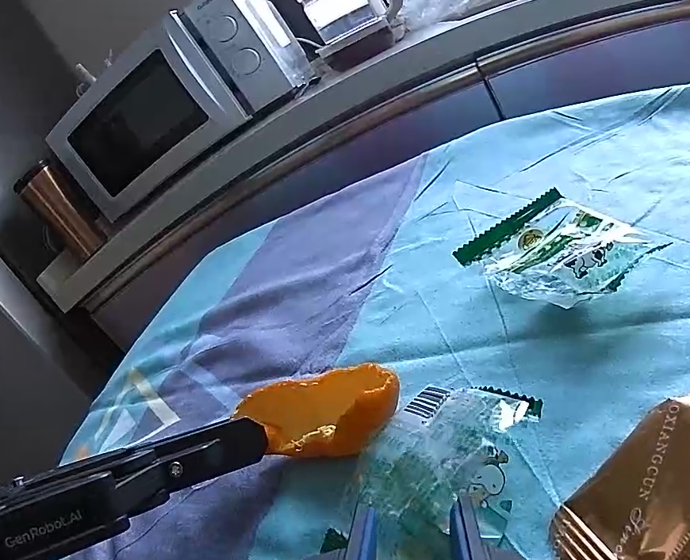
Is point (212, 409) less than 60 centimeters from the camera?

Yes

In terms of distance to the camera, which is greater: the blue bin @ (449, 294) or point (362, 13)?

I can't find the blue bin in this picture.

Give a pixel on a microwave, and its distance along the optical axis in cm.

(153, 110), 79 centimeters

